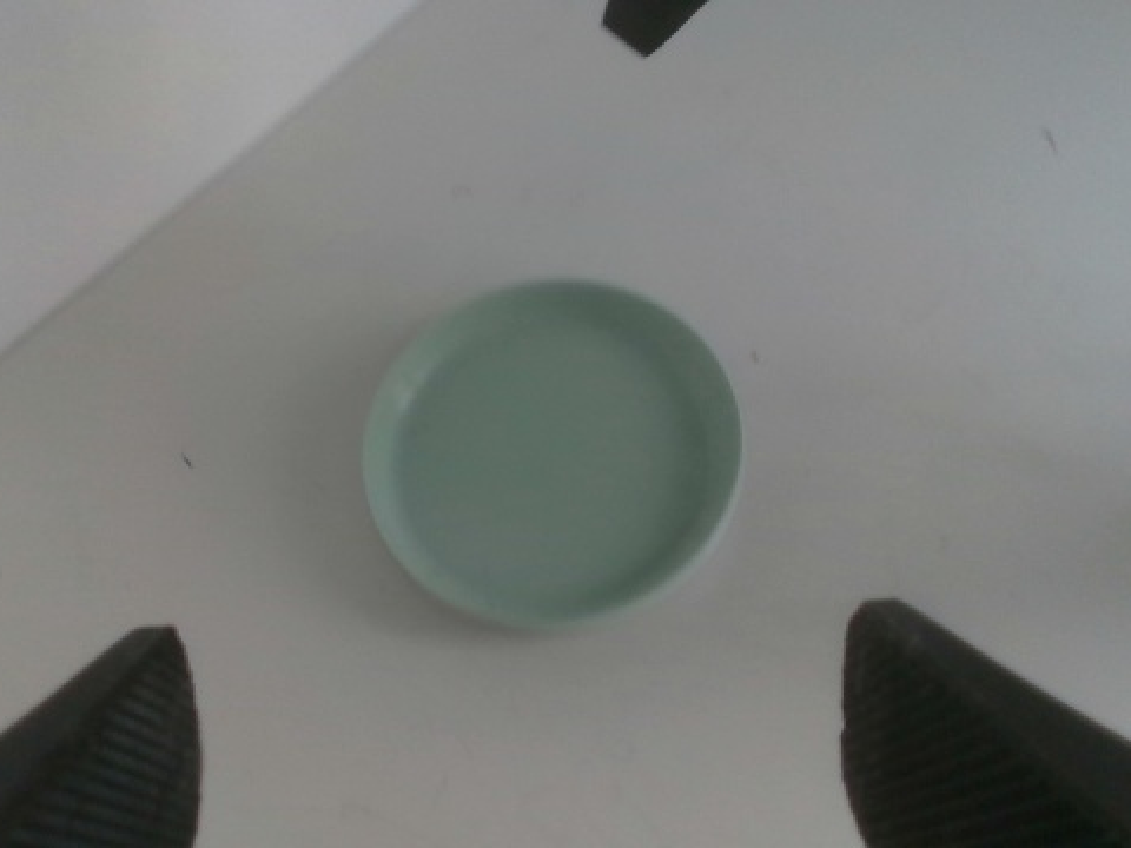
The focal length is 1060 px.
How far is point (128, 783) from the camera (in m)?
0.10
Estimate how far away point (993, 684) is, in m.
0.10
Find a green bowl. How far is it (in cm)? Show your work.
Position in the image: (554, 448)
Edge pixels: (373, 511), (733, 391)
Span in the image = √((733 − 373)² + (511 − 391)²) = 379 px
Real span ≈ 19.1 cm
Distance = focal length × real span / span in the image = 1060 × 19.1 / 379 = 53.4 cm
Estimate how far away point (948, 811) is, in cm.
9.5
